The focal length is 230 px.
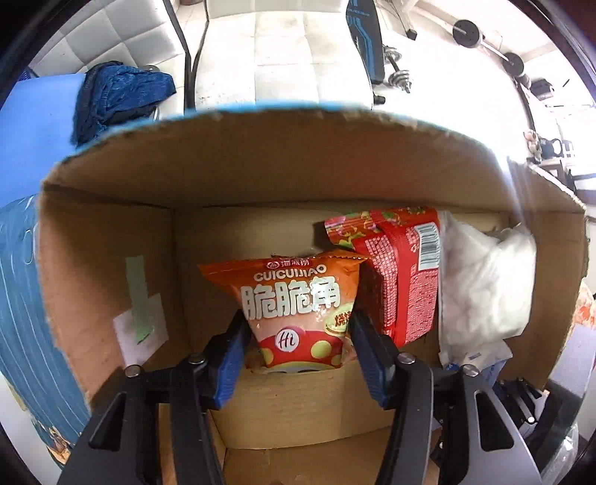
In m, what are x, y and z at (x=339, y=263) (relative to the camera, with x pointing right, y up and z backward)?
(0.018, -0.005, -0.106)

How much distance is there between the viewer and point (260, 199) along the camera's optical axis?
0.121 meters

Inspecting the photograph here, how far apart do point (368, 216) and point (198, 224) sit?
0.107m

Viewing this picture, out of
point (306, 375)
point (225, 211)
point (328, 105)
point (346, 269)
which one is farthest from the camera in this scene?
point (306, 375)

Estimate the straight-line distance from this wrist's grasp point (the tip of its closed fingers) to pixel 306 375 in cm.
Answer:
7.2

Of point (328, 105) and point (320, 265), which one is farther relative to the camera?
point (320, 265)

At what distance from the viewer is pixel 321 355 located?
4.03 inches

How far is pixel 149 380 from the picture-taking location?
2.53 inches

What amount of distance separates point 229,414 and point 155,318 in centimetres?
12.4

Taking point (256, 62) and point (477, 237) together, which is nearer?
point (477, 237)

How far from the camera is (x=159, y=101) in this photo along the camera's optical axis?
0.365 m

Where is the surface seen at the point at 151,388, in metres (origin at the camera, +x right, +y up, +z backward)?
(-0.056, -0.050, -0.060)

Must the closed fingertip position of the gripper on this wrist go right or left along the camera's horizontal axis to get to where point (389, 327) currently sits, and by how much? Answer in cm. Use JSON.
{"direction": "right", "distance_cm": 5.5}

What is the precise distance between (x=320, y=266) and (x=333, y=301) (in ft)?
0.056

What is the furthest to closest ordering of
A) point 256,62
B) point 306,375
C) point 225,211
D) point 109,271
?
1. point 256,62
2. point 306,375
3. point 225,211
4. point 109,271

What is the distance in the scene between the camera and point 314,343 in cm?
10.0

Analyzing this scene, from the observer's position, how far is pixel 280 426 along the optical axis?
171 millimetres

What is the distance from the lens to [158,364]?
0.101 m

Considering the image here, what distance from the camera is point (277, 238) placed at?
0.480 ft

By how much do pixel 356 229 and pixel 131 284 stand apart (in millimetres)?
122

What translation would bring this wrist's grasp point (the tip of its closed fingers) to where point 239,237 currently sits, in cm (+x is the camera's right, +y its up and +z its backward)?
(-3.9, 4.6, -1.2)

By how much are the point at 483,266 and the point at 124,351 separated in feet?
0.701

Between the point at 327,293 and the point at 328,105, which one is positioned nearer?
the point at 328,105

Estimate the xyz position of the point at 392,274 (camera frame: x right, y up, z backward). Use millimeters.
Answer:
(52, -12, -121)

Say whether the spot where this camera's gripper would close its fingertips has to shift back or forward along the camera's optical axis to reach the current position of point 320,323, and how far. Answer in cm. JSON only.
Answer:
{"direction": "back", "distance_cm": 3.1}

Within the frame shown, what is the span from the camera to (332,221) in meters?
0.129

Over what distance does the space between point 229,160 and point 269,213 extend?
3.37 inches
